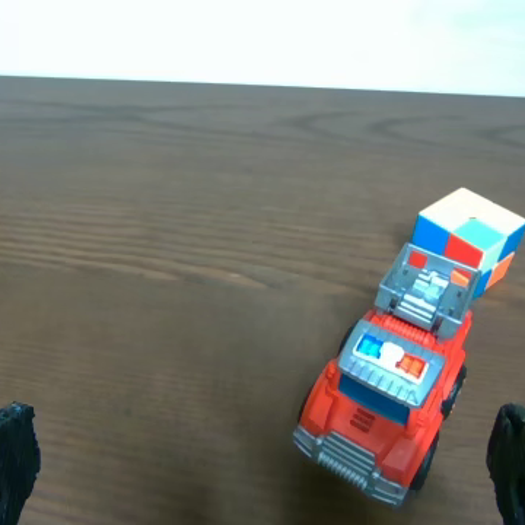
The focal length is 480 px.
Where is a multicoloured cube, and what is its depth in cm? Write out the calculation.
Position in the image: (467, 228)
Opposite edges: (437, 203), (508, 265)
Size in pixels = √((508 − 437)² + (265 − 203)²) = 94 px
Actual size ≈ 6.3 cm
Depth = focal length × actual size ÷ size in pixels = 480 × 6.3 ÷ 94 = 32.2 cm
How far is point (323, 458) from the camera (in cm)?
21.3
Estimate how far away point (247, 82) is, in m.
0.593
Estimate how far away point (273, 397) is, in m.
0.265
